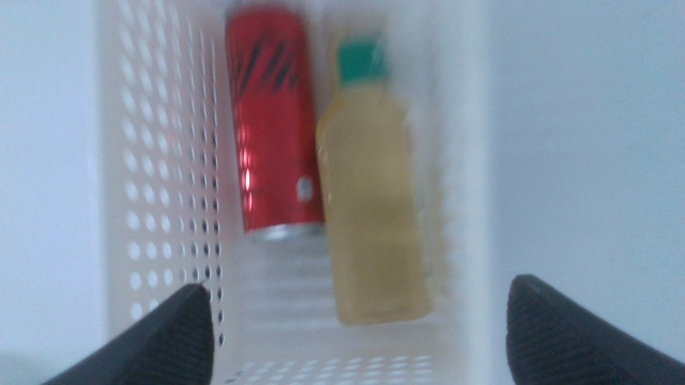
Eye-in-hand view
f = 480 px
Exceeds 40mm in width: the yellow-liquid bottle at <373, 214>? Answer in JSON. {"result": true}
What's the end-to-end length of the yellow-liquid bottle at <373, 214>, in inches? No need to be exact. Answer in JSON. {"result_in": 7}
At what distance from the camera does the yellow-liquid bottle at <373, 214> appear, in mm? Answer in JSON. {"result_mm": 273}
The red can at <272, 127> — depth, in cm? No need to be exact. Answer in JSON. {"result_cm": 29}
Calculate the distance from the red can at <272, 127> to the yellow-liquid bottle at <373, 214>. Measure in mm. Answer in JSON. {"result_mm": 79}
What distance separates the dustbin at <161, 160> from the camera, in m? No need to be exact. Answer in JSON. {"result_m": 0.28}
